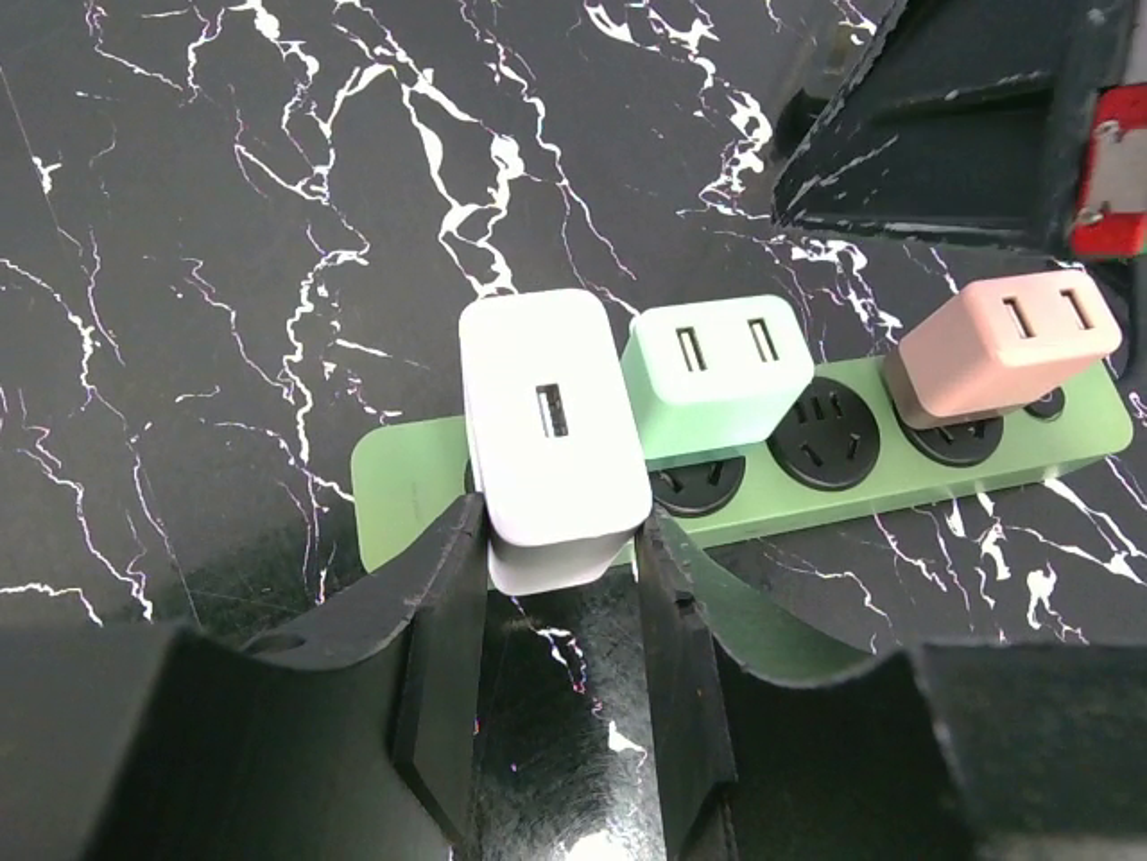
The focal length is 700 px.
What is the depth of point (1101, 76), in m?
0.094
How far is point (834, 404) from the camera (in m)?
0.214
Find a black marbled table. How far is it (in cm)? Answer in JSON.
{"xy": [215, 269], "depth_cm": 23.5}
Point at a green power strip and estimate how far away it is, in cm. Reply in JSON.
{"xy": [398, 488], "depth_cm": 19.1}
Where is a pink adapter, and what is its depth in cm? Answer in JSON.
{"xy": [995, 341], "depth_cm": 17.7}
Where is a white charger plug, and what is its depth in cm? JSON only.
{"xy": [552, 431], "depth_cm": 13.9}
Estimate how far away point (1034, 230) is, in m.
0.101
